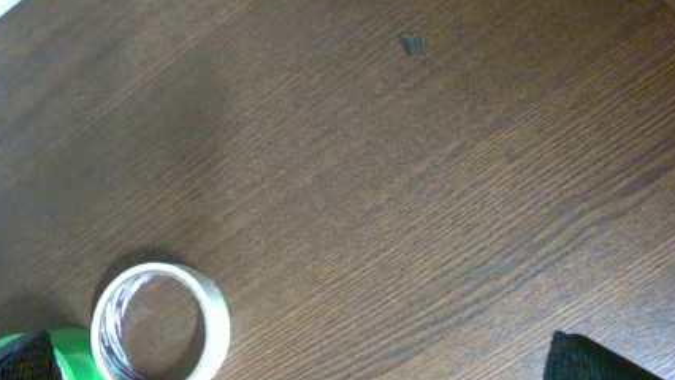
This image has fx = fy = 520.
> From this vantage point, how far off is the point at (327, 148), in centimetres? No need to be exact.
36 cm
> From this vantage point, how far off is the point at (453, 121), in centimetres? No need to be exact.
34 cm
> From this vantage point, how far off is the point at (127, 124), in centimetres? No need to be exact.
39 cm
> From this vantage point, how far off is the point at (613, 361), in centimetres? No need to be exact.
8 cm
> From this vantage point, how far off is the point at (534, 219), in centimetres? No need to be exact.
32 cm
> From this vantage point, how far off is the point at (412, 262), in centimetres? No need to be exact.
33 cm
